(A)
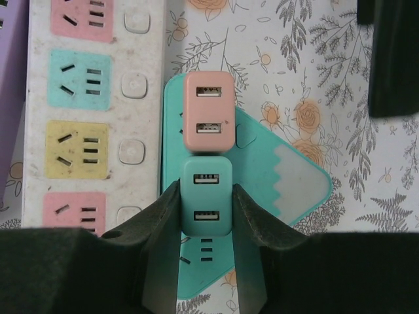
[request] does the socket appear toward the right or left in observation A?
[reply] left
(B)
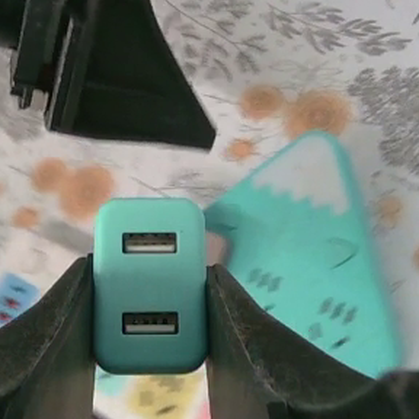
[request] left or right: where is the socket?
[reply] right
